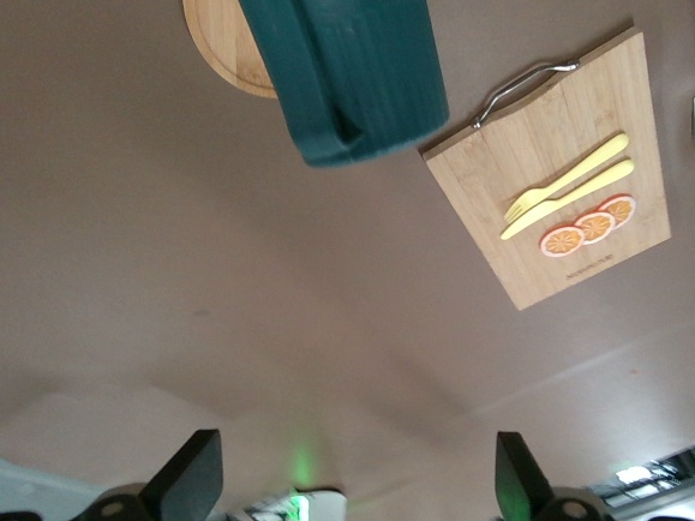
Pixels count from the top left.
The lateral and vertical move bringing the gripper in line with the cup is 0.4 cm left and 14.3 cm up.
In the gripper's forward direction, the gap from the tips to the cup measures 2.7 cm.
